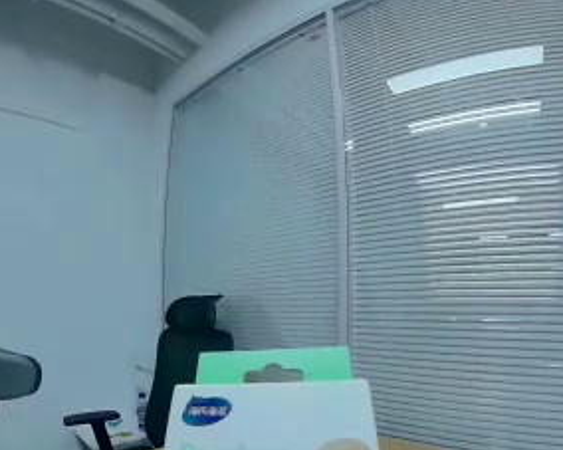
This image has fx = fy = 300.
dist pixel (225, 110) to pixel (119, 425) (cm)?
Around 178.8 centimetres, point to point.
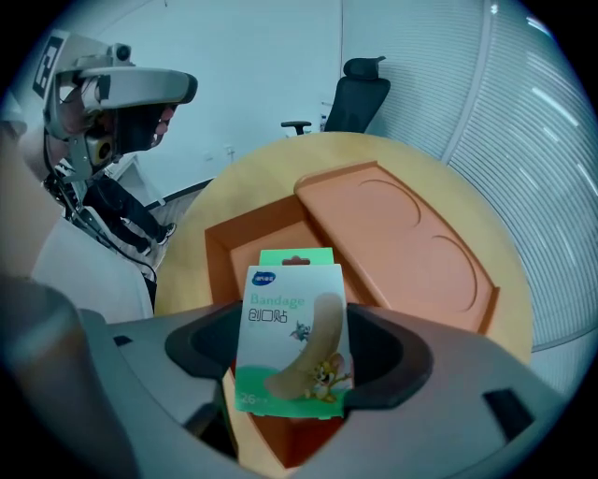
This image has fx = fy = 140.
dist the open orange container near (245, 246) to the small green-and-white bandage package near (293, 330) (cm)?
Around 14.9 centimetres, point to point.
